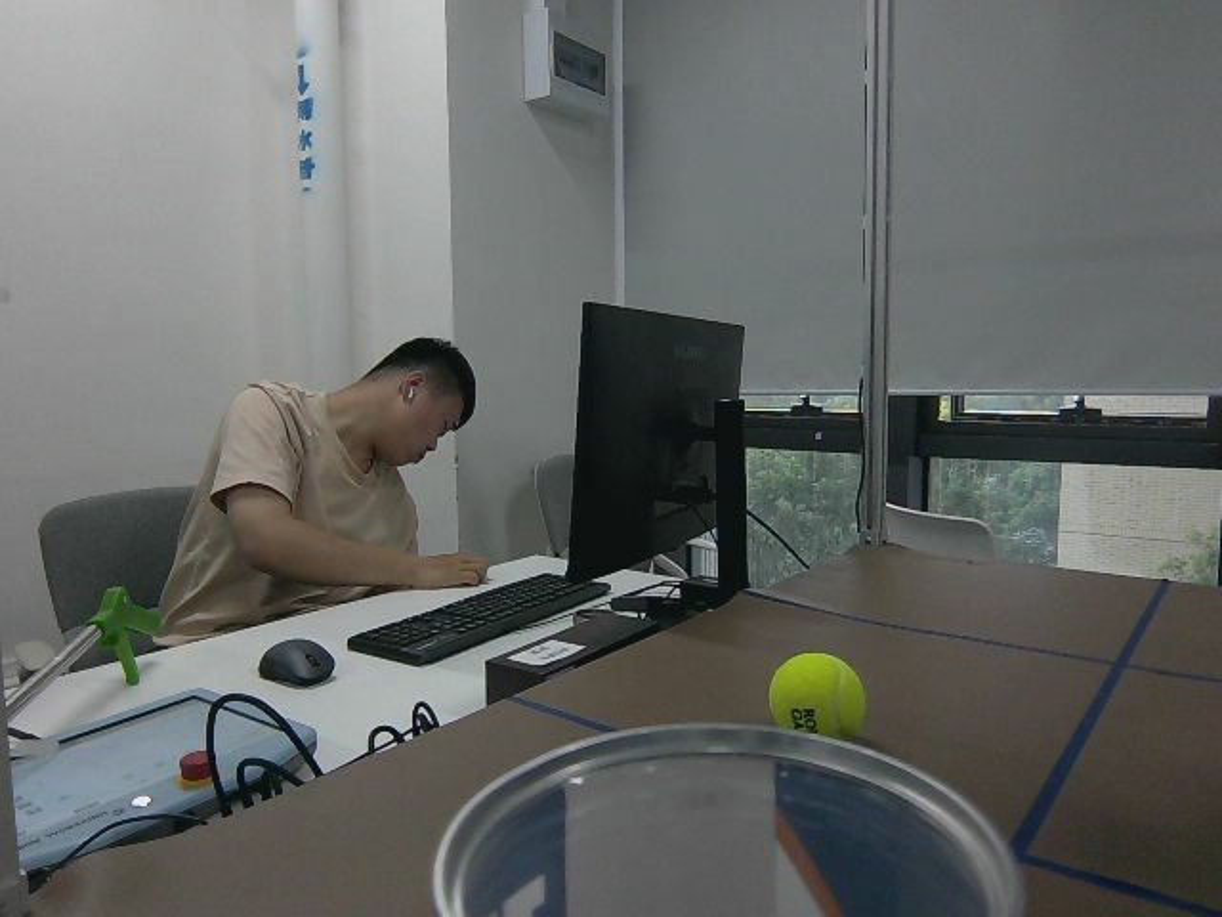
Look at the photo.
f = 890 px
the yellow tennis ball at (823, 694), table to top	6.3 centimeters.
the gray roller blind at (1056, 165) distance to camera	217.2 centimeters.
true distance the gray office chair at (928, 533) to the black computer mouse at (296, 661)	149.8 centimeters.
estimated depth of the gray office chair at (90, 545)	172.4 centimeters.
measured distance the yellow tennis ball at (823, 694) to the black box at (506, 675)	40.6 centimeters.
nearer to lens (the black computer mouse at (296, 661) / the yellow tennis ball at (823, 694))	The yellow tennis ball.
